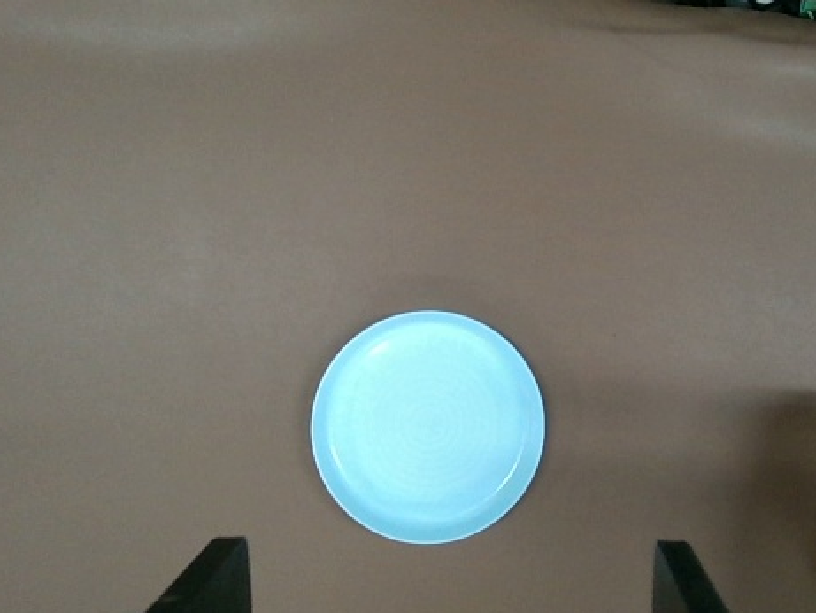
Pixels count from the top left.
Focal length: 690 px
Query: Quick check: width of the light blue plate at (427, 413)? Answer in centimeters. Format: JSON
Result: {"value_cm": 18.5}
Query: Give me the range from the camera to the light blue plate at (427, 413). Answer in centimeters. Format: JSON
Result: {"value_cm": 56.0}
